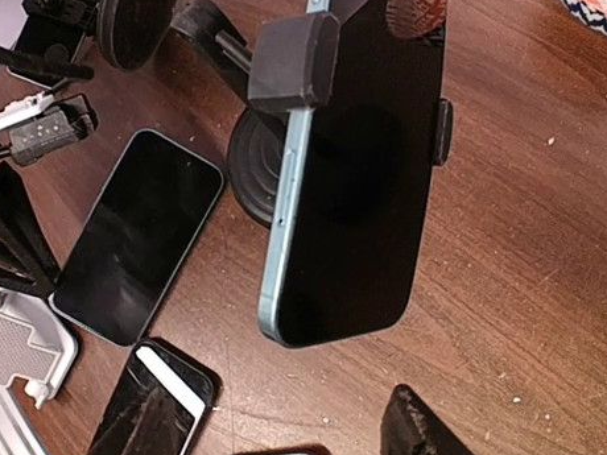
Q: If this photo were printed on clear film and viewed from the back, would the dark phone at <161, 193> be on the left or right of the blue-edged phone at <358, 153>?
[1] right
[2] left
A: 1
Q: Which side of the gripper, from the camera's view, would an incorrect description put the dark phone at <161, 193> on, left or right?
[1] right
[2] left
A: 1
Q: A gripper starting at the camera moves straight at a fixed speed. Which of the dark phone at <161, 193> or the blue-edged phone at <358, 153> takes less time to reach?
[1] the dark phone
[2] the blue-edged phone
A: 2
